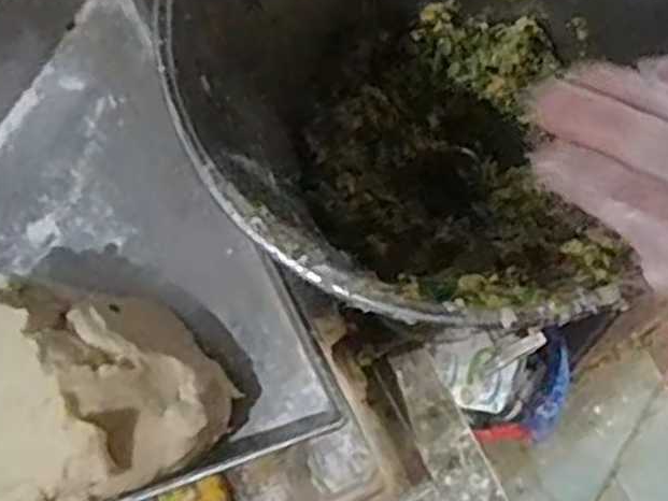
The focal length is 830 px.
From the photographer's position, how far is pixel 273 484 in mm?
438

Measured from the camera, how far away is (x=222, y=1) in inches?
13.38

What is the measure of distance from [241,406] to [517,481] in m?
0.94

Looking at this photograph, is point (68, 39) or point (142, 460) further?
point (68, 39)

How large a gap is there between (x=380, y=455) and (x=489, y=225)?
29.3 cm

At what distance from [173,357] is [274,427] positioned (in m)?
0.05

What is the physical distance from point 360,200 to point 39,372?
0.507 feet

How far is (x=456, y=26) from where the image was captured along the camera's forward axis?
43.4 cm

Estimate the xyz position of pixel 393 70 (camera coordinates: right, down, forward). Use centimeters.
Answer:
(3.2, -9.6, 43.4)

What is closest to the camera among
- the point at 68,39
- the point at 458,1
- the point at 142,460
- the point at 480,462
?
the point at 142,460

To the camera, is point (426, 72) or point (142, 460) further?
point (426, 72)

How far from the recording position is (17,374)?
1.213ft

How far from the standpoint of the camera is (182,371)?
14.63 inches

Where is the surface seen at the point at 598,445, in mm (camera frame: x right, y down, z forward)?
(429, 316, 1320)

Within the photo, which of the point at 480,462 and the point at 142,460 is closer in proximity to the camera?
the point at 142,460

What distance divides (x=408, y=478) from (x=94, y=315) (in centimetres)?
32.9

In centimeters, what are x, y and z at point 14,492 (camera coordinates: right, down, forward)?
(-12.6, 9.7, 36.7)

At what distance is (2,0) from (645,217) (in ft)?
1.16

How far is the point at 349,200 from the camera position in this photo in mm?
400

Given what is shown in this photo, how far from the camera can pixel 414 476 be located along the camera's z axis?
627 mm

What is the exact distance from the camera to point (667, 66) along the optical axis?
0.926ft

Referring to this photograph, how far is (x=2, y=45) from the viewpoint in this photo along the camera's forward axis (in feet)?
1.52

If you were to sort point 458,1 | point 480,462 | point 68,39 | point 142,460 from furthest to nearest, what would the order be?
point 480,462, point 68,39, point 458,1, point 142,460
